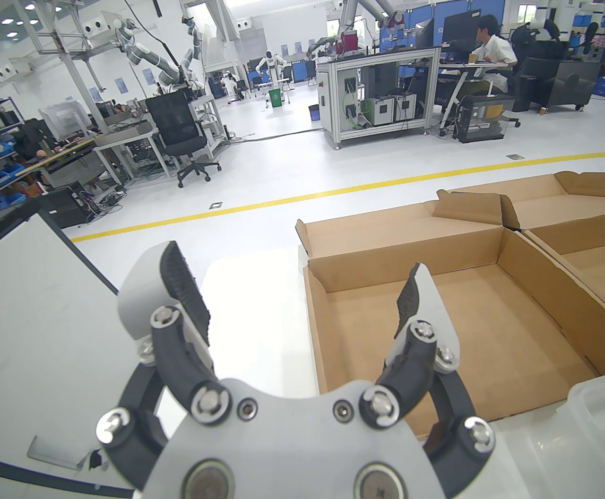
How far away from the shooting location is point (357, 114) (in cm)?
277.6

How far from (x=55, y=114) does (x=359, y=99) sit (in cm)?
406.2

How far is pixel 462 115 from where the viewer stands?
239.7cm

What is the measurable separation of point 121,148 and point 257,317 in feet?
13.825

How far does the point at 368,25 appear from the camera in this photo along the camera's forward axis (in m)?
3.696

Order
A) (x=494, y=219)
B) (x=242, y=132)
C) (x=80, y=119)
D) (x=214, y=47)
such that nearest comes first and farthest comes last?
(x=494, y=219) → (x=80, y=119) → (x=242, y=132) → (x=214, y=47)

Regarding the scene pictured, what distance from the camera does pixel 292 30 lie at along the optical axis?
5.024 m

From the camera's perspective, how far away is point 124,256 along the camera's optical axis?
188.8cm

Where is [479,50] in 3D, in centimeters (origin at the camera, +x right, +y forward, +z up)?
(205.4, 224.9, 224.8)

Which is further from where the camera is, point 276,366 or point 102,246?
point 102,246

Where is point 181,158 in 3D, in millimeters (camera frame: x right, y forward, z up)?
(-1652, 3246, 1387)

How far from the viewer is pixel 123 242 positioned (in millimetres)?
2079

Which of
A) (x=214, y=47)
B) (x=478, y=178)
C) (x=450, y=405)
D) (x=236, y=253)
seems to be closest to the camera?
(x=450, y=405)

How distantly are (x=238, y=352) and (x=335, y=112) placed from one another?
303.3 cm

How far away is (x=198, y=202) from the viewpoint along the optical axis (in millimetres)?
2436

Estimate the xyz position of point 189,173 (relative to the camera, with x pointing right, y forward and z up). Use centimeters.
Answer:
(-150.7, 320.4, 113.8)

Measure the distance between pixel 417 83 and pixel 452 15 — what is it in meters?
0.735

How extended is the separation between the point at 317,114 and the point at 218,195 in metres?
2.708

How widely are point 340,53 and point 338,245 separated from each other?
3.191 metres

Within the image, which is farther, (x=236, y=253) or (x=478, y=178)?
(x=478, y=178)

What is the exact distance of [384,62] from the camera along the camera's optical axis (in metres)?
2.357

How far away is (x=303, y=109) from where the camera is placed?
15.411 feet

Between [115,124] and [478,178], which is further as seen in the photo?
[115,124]
